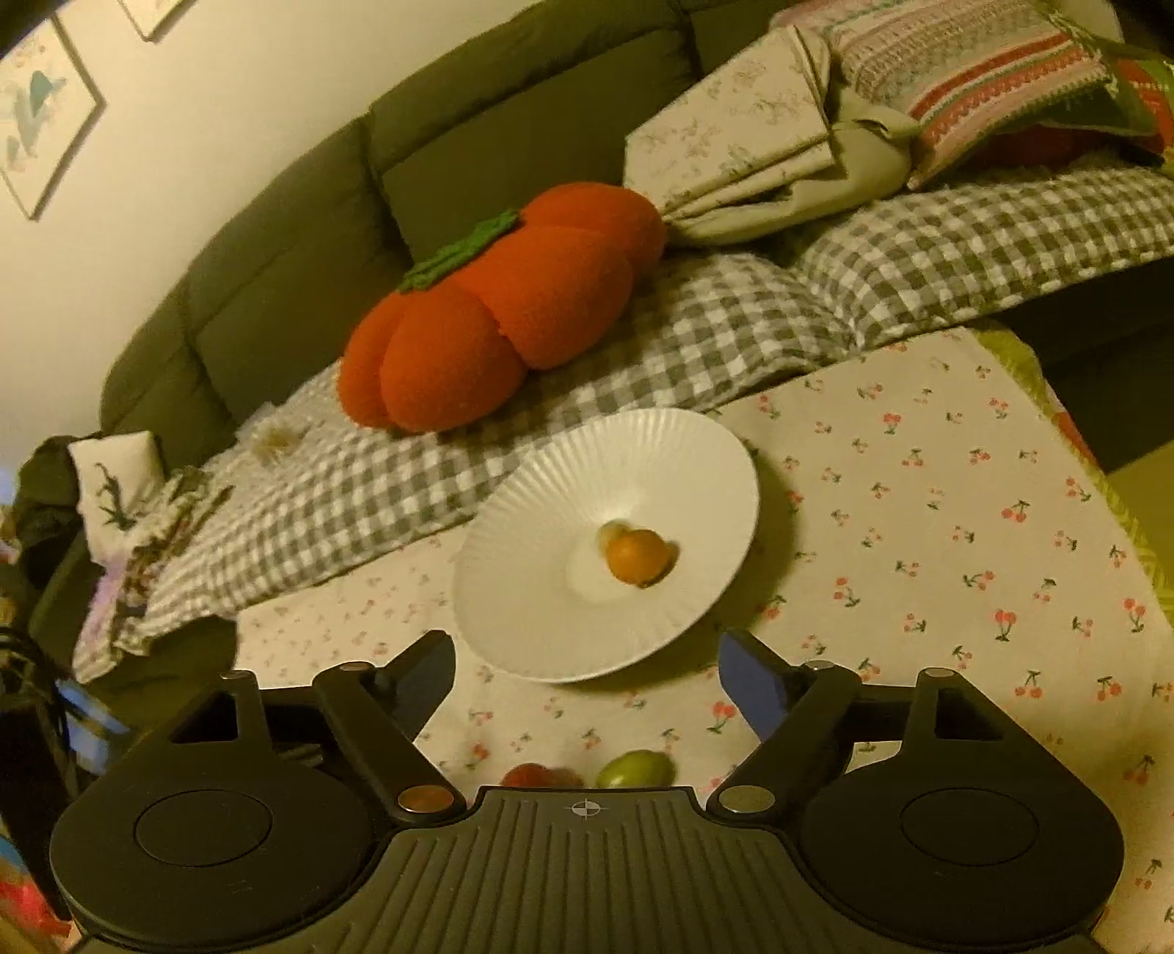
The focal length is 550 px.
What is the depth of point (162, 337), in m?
0.986
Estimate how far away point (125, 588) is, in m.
0.766
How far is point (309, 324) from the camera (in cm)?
91.4
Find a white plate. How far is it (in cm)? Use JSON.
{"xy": [540, 607], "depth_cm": 35.3}
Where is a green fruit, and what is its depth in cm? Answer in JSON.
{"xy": [637, 770], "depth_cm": 24.2}
